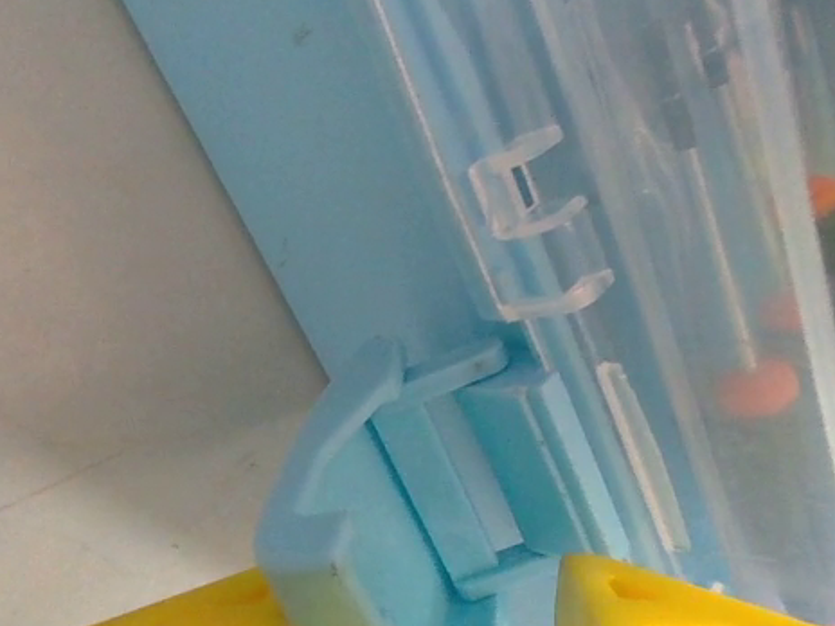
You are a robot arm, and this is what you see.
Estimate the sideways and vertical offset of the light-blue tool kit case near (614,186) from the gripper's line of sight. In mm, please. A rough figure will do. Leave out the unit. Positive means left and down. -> -21, -50
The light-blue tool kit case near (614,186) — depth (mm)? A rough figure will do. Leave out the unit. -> 86
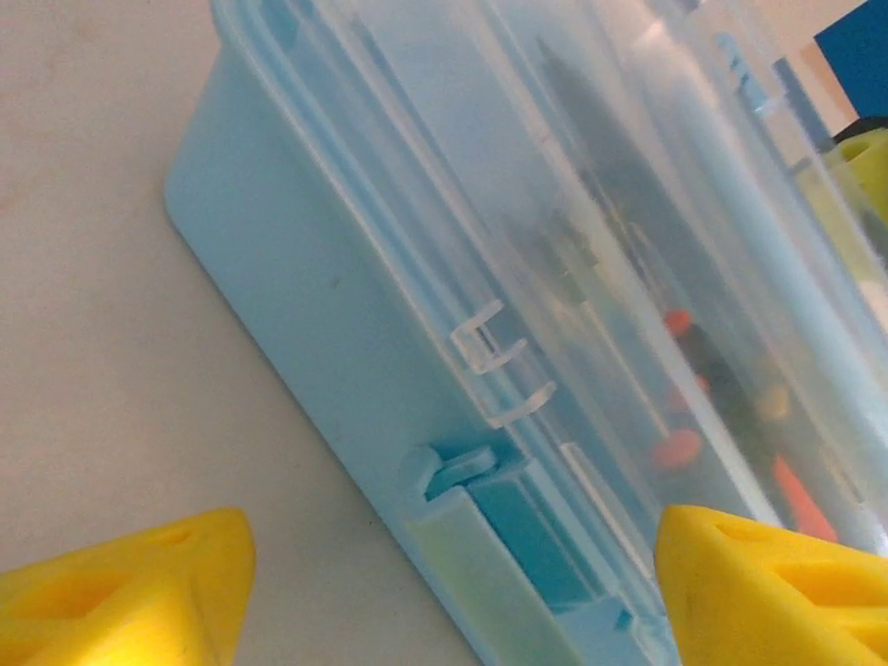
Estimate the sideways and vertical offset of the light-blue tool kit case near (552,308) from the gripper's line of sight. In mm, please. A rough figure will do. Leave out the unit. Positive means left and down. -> -20, -29
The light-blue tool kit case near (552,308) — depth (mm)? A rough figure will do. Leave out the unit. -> 108
